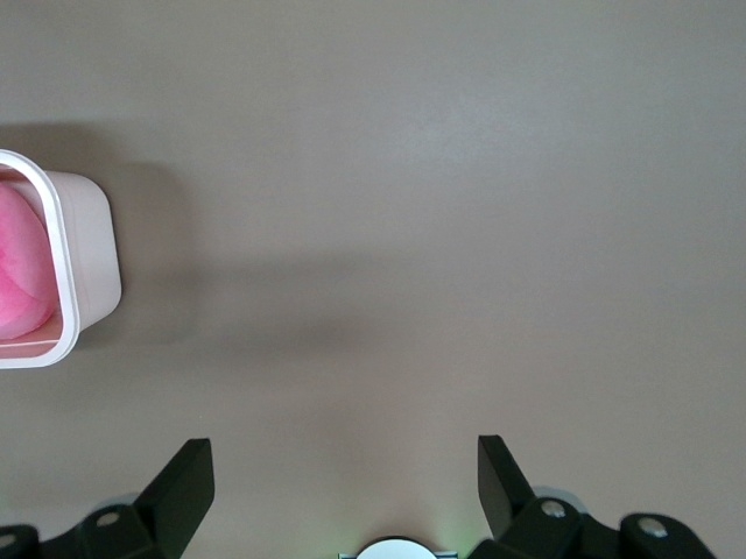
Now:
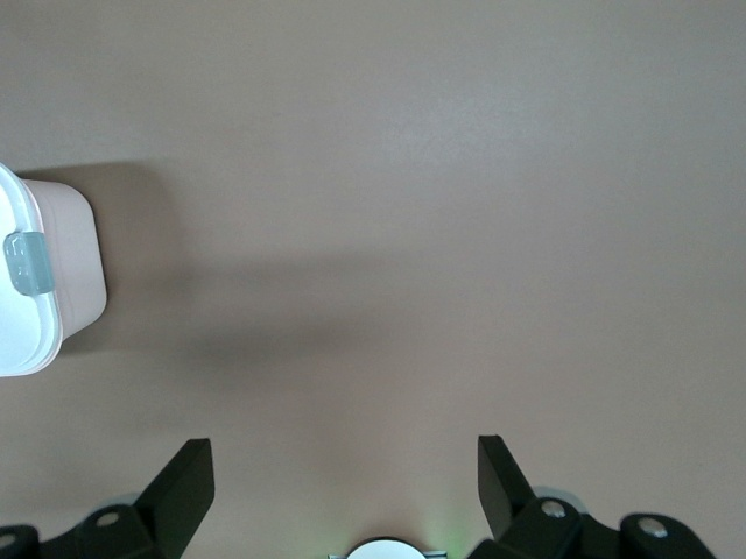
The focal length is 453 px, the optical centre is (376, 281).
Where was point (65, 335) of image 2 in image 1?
[82, 328]
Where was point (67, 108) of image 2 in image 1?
[86, 101]
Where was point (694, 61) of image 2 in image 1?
[721, 60]
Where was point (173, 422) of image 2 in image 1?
[185, 417]
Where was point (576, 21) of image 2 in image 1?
[601, 19]
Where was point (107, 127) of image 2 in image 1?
[126, 120]
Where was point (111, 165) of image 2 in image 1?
[129, 159]
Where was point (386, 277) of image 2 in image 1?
[403, 275]
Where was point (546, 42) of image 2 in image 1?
[570, 40]
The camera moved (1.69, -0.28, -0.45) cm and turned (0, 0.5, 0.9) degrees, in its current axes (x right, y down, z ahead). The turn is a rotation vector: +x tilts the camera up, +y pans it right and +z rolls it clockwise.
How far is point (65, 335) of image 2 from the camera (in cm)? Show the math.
Same point in image 1: (82, 328)
Lens distortion: small
Corrected for the turn = (82, 328) rotated by (0, -0.5, -0.9) degrees = (77, 333)
Disparity in x = 77 − 65 = 12 px
Pixels from centre = 77 − 376 = -299 px
Depth = (focal length × move right − pixels from centre × move ahead) ÷ disparity = (453 × 1.69 − (-299) × (-0.45)) ÷ 12 = (765.57 − 134.55) ÷ 12 = 631.02 ÷ 12 = 52.6 cm
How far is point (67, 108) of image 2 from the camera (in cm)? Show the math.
Same point in image 1: (86, 101)
Lens distortion: small
Corrected for the turn = (86, 101) rotated by (0, -0.5, -0.9) degrees = (78, 105)
Disparity in x = 78 − 67 = 11 px
Pixels from centre = 78 − 376 = -298 px
Depth = (focal length × move right − pixels from centre × move ahead) ÷ disparity = (453 × 1.69 − (-298) × (-0.45)) ÷ 11 = (765.57 − 134.1) ÷ 11 = 631.47 ÷ 11 = 57.4 cm
